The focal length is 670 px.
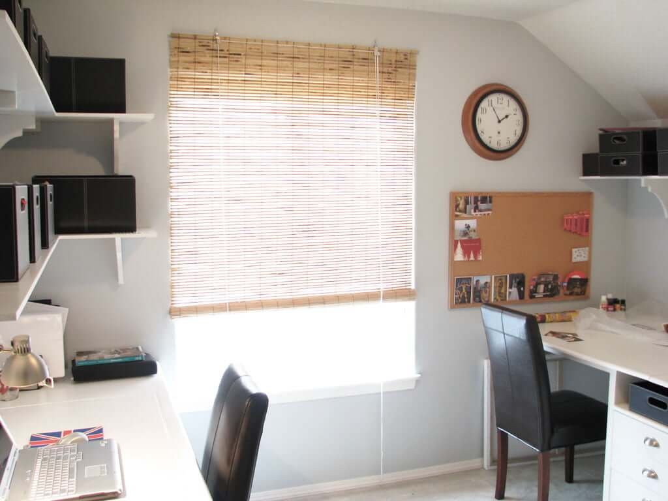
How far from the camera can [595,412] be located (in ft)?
9.80

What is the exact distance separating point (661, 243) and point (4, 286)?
333 centimetres

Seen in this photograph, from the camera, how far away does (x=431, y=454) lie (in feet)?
11.4

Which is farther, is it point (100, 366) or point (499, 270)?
point (499, 270)

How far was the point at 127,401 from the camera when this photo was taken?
7.70ft

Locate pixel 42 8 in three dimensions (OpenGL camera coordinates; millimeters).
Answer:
(-1162, 967, -2656)

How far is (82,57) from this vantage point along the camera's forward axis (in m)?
2.53

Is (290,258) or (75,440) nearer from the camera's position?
(75,440)

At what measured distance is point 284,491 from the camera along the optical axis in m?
3.19

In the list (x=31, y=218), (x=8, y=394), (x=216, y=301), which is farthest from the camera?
(x=216, y=301)

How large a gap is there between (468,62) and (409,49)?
331mm

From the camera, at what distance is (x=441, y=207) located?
3365mm

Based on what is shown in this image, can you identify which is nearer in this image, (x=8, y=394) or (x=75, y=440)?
(x=75, y=440)

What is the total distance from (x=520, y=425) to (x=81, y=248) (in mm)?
2049

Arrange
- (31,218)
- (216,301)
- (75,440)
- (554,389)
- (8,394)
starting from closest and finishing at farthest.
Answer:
(31,218) → (75,440) → (8,394) → (216,301) → (554,389)

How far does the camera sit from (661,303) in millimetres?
3564

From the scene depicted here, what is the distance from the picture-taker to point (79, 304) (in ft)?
9.22

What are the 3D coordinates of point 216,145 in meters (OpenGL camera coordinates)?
(-0.52, 0.47, -2.97)

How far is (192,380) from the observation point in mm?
3035

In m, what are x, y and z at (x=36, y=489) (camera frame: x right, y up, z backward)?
(-0.71, -0.57, -1.60)

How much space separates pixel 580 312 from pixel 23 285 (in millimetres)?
3003

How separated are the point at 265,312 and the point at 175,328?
1.42 feet

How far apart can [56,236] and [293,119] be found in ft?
3.96
